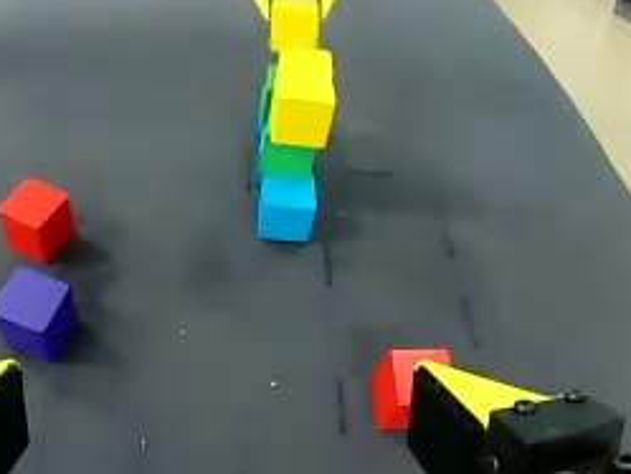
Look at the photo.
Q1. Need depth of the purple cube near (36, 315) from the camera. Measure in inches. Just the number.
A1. 8.9

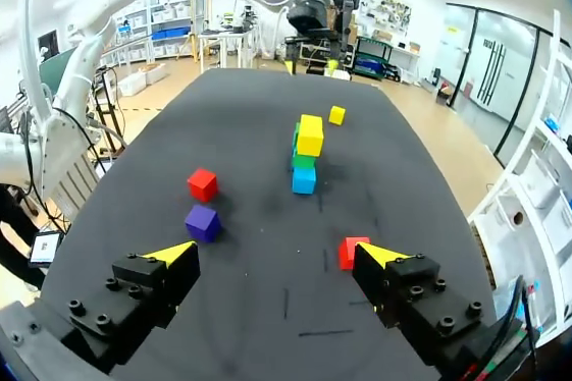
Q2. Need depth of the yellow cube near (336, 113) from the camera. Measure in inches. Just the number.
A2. 18.6

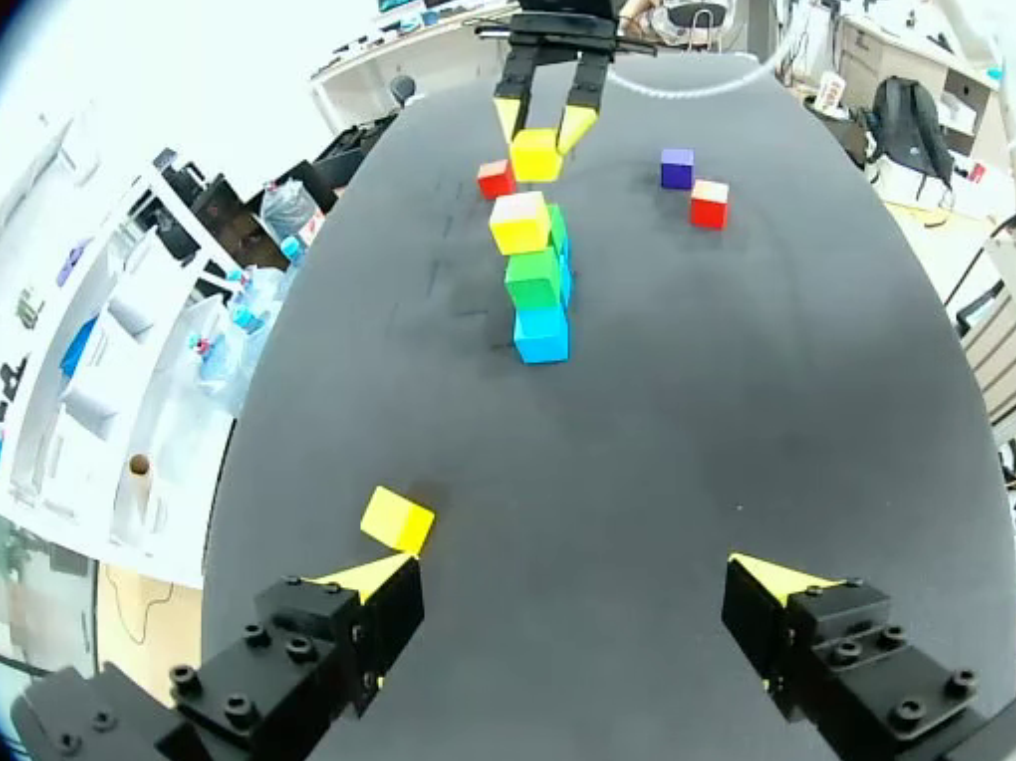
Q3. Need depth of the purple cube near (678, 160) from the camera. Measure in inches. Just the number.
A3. 13.2

